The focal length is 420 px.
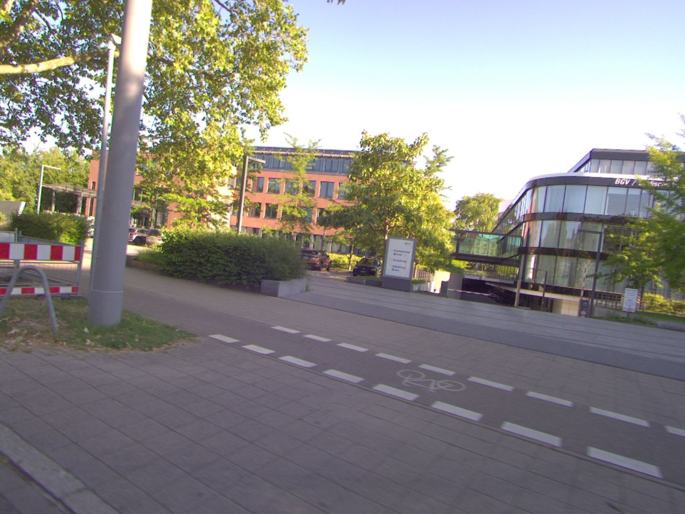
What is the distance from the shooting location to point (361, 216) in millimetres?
22240

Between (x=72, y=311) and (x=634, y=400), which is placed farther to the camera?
(x=72, y=311)

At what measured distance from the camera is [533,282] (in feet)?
174

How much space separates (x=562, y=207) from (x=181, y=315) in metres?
48.4

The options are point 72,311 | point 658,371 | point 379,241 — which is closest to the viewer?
point 72,311

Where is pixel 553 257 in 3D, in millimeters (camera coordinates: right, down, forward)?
(25642, 73, 52947)

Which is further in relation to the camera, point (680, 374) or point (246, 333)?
point (680, 374)

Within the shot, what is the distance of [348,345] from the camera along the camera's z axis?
6.98 m

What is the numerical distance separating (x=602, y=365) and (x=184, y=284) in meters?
10.9

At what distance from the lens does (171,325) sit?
675cm

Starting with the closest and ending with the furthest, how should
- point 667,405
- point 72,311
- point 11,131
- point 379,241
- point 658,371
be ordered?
point 667,405
point 72,311
point 658,371
point 11,131
point 379,241

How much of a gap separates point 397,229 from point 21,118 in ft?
61.6

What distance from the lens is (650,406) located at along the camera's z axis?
5.54 m

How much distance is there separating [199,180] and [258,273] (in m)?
7.98

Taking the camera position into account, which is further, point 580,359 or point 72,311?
point 580,359

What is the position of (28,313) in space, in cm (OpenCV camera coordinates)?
(-483, 83, 623)

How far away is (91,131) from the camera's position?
1574 cm

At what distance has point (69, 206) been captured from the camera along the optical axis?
7577cm

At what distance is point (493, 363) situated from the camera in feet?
22.8

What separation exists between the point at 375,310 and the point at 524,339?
12.4 feet

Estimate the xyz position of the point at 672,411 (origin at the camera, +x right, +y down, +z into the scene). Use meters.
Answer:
(4.09, 1.85, 5.41)

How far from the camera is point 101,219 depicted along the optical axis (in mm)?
7207

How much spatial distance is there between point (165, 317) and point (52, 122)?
14617mm
